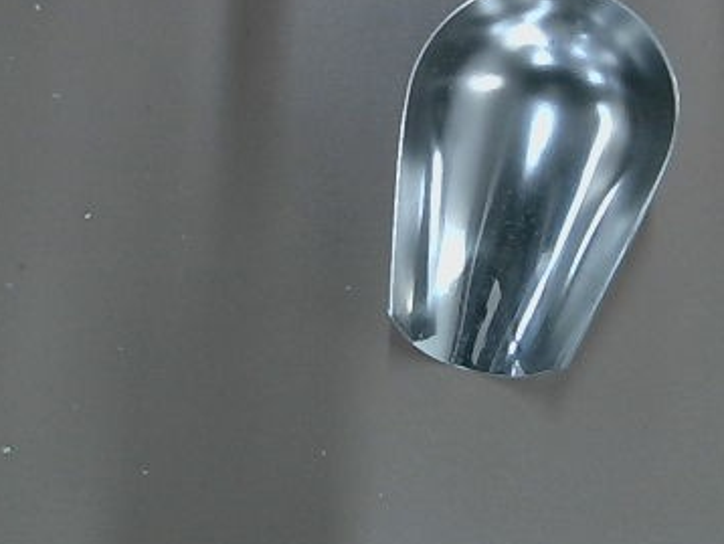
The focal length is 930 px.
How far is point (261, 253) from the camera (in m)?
0.376
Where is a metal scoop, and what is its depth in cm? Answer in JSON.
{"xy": [534, 197], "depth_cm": 34.8}
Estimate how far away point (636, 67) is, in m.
0.340
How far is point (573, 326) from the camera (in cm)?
34.6
